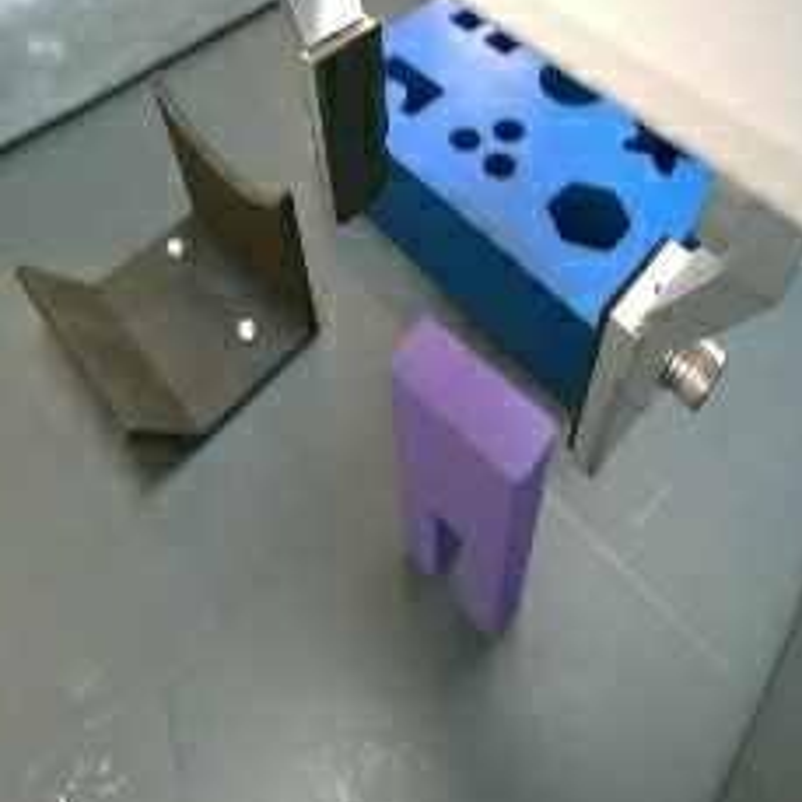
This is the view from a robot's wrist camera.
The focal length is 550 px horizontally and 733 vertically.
The block at (464, 485): how long?

Judging from the image, the block at (464, 485) is about 4.0 inches long.

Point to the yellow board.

I'd need a view that shows the yellow board, and this one doesn't.

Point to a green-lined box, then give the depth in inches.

I don't see any green-lined box in this image.

Looking at this photo, what's the depth of the blue board at (527, 187)?

By my estimate, the blue board at (527, 187) is 11.5 inches from the camera.

